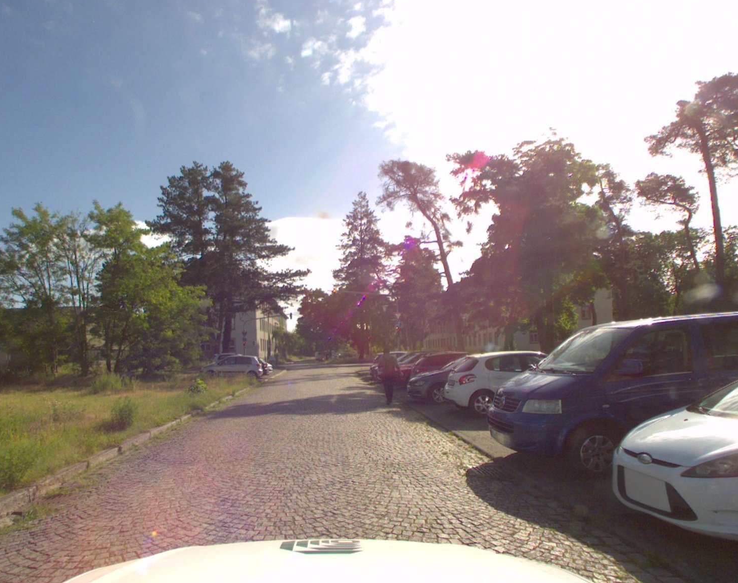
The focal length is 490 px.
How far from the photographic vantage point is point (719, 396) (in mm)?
5166

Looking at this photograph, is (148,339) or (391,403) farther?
(148,339)

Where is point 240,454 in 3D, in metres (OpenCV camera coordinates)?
(-1.97, 2.43, 6.98)

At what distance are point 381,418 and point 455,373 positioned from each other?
2.26 m

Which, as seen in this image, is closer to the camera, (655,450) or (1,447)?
(655,450)

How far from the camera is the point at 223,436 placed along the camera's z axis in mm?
8755

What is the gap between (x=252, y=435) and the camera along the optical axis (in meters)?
8.58

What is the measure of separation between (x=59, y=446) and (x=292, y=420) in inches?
190

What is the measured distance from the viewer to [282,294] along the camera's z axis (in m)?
48.1

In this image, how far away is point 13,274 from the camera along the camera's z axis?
24929 mm

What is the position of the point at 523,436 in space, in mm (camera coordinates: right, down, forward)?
(1908, 1818, 6253)

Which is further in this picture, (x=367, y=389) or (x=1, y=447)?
(x=367, y=389)

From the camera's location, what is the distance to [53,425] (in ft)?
28.7

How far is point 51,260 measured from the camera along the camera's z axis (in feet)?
88.9

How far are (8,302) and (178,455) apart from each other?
23053 millimetres

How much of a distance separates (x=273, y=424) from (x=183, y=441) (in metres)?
2.24

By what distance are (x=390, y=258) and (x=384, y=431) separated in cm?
6171

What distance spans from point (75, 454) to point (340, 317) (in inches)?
2630

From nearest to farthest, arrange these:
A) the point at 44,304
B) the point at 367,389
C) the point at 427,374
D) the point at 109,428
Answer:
the point at 109,428 → the point at 427,374 → the point at 367,389 → the point at 44,304

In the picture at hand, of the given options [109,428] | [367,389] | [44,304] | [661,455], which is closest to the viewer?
[661,455]

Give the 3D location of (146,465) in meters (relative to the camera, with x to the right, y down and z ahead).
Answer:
(-3.26, 2.49, 6.54)

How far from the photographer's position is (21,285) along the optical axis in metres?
24.1

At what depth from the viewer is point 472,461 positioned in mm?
7034
